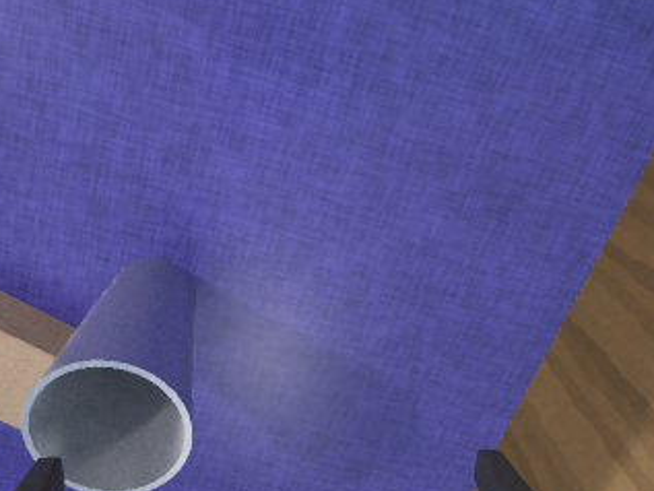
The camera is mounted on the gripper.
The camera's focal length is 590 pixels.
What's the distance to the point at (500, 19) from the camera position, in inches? 11.5
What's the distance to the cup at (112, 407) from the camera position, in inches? 11.5
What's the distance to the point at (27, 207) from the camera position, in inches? 12.2
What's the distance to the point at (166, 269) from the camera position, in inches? 12.6
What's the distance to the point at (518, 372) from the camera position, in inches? 15.2
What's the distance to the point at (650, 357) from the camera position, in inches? 26.7
